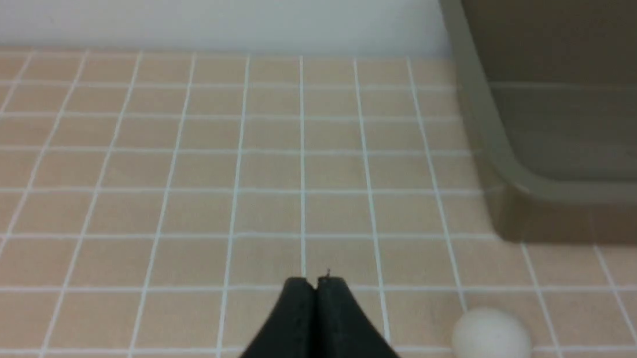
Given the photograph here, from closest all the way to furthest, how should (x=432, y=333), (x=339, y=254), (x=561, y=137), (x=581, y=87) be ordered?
(x=432, y=333)
(x=339, y=254)
(x=561, y=137)
(x=581, y=87)

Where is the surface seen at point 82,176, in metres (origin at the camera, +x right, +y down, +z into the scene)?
(-0.165, -0.002, 0.362)

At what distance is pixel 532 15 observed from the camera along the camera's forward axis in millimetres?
416

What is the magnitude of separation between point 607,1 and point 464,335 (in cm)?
29.0

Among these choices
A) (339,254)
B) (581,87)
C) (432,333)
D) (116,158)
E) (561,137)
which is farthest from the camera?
(581,87)

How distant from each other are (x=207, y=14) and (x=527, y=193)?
317 mm

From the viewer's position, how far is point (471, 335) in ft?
0.917

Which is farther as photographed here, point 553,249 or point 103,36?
point 103,36

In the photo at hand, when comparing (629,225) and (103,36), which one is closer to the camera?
(629,225)

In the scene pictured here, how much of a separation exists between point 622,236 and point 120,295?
1.006 feet

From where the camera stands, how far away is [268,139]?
1.313 ft

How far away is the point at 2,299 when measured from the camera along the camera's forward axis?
0.296 metres

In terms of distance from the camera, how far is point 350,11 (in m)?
0.459

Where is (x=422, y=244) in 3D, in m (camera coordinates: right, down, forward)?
(0.067, 0.043, 0.341)

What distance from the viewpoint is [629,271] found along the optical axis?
33.7 centimetres

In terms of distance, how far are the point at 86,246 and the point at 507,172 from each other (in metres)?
0.251

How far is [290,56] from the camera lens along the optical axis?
1.553 ft

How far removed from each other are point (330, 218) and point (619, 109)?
271 mm

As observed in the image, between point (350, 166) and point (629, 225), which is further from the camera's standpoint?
point (350, 166)

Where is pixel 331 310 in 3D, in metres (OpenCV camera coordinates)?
(0.002, 0.024, 0.097)

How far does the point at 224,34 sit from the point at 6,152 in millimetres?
205

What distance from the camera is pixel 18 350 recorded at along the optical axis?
0.277 metres

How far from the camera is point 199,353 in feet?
0.929
